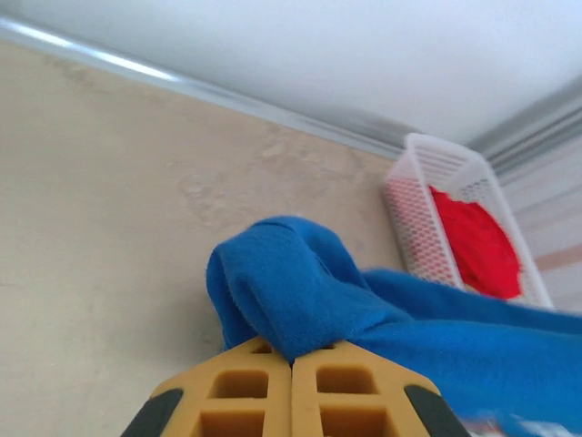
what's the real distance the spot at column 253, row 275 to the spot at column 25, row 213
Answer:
Around 34.0 cm
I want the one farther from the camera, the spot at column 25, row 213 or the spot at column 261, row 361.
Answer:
The spot at column 25, row 213
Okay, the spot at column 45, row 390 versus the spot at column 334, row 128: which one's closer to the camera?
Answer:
The spot at column 45, row 390
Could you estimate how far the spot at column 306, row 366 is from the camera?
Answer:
Around 7.1 cm
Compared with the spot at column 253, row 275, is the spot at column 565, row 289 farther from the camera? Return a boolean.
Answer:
True
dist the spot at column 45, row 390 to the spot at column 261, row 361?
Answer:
Around 30.7 cm
